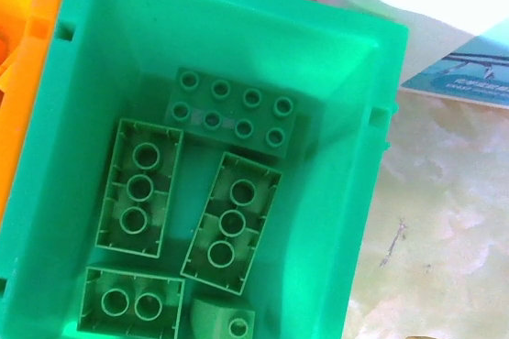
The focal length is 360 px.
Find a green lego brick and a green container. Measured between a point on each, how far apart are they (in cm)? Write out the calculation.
Green lego brick: at (145, 159), depth ≈ 17.7 cm
Green container: at (118, 53), depth ≈ 15.7 cm
Gap in the image plane ≈ 4.5 cm
Depth gap = 17.7 - 15.7 = 2.0 cm
Total distance = √(gap in the image plane² + depth gap²) = √(4.5² + 2.0²) = 4.9 cm
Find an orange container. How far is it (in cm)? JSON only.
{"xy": [0, 24], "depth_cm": 17.4}
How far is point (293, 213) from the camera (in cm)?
18.0
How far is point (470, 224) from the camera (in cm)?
20.2
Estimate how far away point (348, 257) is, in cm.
12.2
